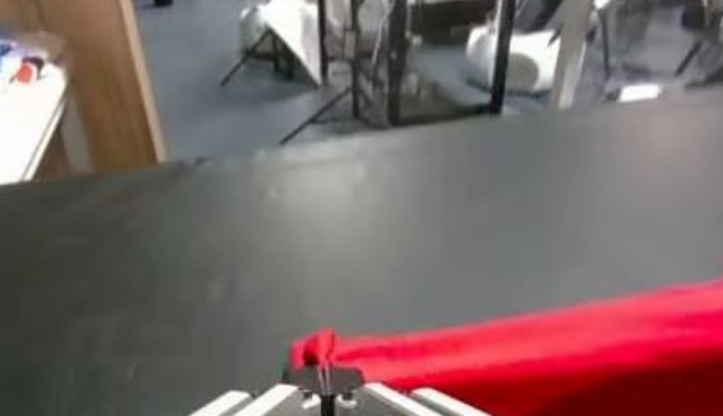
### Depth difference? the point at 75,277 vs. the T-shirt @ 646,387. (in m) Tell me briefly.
0.12 m, approximately.

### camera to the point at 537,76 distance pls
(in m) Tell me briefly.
Its depth is about 2.82 m.

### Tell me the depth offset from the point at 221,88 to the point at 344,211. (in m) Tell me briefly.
Looks like -2.71 m.

